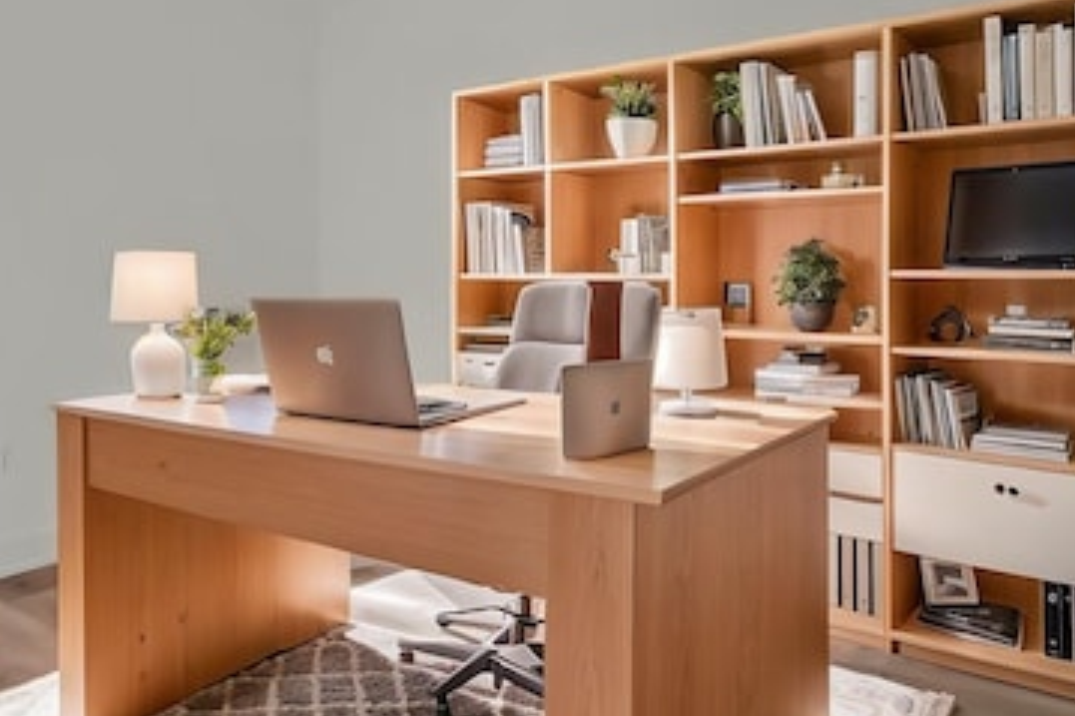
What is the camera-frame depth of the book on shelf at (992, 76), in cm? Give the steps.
Edges: (992, 14), (992, 124)
Physical size across the line of sight ≈ 31.4 cm
Apparent size = 124 - 14 = 110 px
Focal length ≈ 910 px
Depth = focal length · physical size / apparent size = 910 · 31.4 / 110 = 259.8 cm
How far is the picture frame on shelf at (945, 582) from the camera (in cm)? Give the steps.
Edges: (920, 582), (977, 582)
Physical size across the line of sight ≈ 17.5 cm
Apparent size = 977 - 920 = 57 px
Depth = focal length · physical size / apparent size = 910 · 17.5 / 57 = 279.4 cm
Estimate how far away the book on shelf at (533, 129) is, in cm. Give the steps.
Edges: (531, 92), (533, 166)
Physical size across the line of sight ≈ 29.5 cm
Apparent size = √((533 - 531)² + (166 - 92)²) = 74 px
Depth = focal length · physical size / apparent size = 910 · 29.5 / 74 = 362.8 cm
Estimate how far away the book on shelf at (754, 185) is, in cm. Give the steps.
Edges: (717, 187), (799, 183)
Physical size across the line of sight ≈ 28.4 cm
Apparent size = √((799 - 717)² + (187 - 183)²) = 82 px
Depth = focal length · physical size / apparent size = 910 · 28.4 / 82 = 315.2 cm
